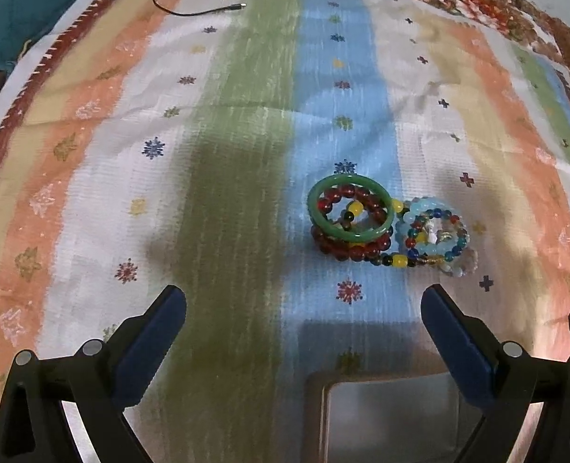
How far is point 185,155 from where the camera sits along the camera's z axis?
25.5cm

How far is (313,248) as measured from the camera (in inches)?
9.42

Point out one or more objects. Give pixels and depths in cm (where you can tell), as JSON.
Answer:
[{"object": "black cable", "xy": [229, 8]}, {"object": "teal cushion", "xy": [16, 1]}, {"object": "open silver tin", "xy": [389, 429], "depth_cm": 13.8}, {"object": "green bangle", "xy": [349, 209]}]

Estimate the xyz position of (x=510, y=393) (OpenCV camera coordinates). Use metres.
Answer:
(0.055, 0.043, 0.048)

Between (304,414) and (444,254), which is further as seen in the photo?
(444,254)

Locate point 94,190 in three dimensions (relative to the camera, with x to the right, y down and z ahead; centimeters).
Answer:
(-18.6, -3.5, 23.6)

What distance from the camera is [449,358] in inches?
3.17

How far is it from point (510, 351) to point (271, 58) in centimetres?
37.5

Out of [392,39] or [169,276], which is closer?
[169,276]

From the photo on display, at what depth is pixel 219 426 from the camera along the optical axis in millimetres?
177

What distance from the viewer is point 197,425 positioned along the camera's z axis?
175 millimetres

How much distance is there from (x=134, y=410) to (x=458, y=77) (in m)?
0.56

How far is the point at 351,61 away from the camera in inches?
12.99

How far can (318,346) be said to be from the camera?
0.21 metres

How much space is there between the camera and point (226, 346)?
202mm

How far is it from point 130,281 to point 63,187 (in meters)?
0.14

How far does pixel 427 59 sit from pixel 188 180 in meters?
0.40

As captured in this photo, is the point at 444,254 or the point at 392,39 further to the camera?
the point at 392,39
